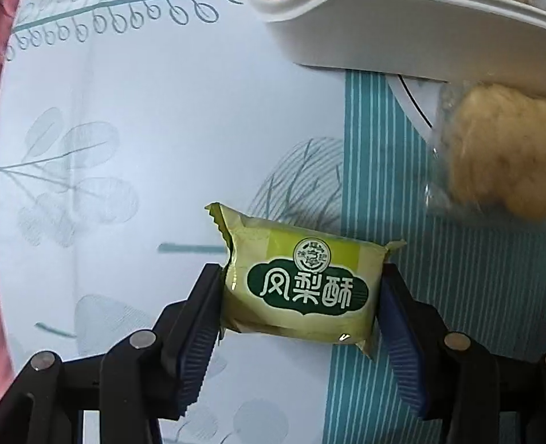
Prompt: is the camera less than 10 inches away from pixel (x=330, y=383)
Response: yes

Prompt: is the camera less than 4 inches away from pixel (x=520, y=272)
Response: no

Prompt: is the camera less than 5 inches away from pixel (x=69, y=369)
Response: yes

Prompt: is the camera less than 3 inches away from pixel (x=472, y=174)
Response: no

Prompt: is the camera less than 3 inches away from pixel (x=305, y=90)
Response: no

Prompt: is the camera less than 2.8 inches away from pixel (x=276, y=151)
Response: no

